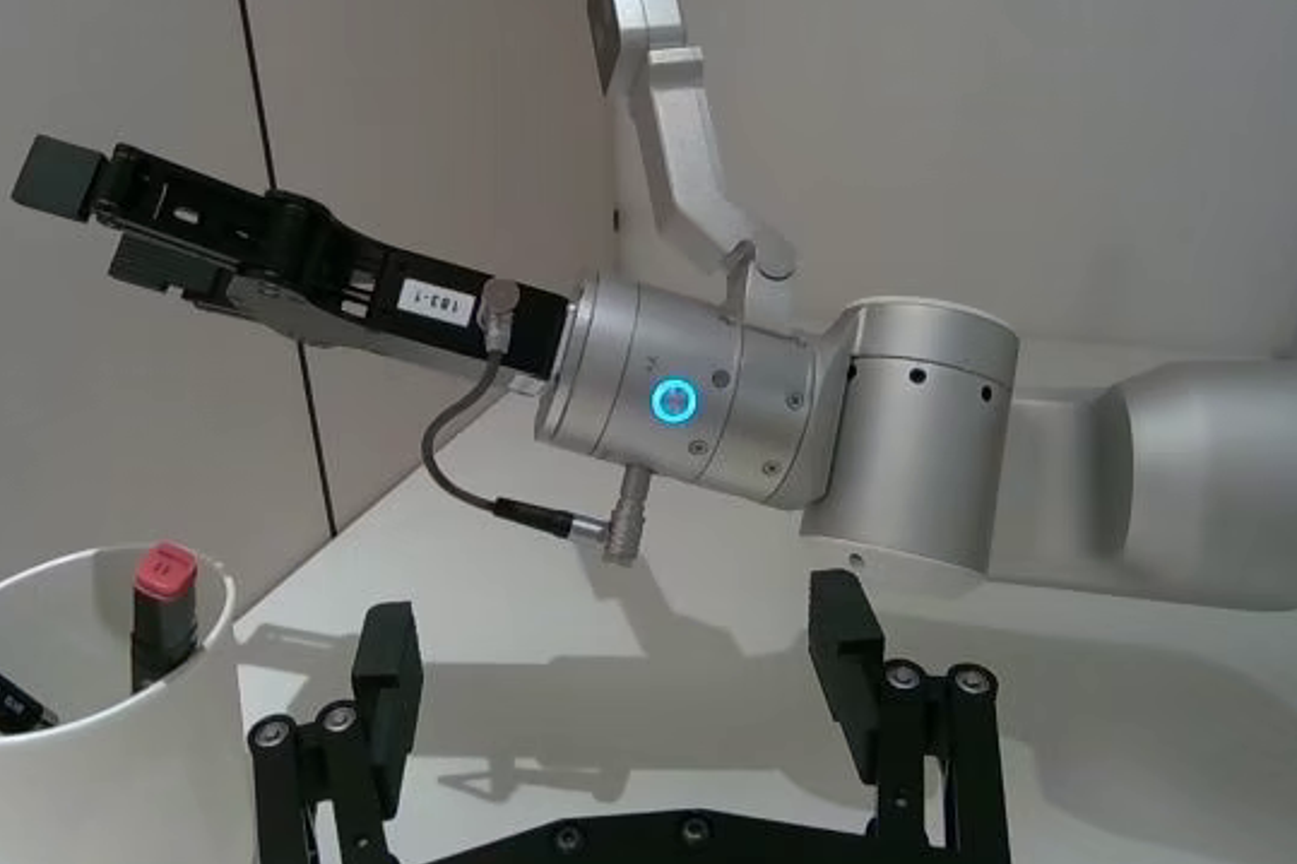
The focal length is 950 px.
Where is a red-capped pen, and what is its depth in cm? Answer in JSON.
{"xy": [162, 600], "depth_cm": 23.6}
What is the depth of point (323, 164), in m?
0.476
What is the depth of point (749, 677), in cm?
40.8
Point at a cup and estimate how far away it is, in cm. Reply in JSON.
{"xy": [70, 788], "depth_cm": 24.2}
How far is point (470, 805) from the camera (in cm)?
34.4
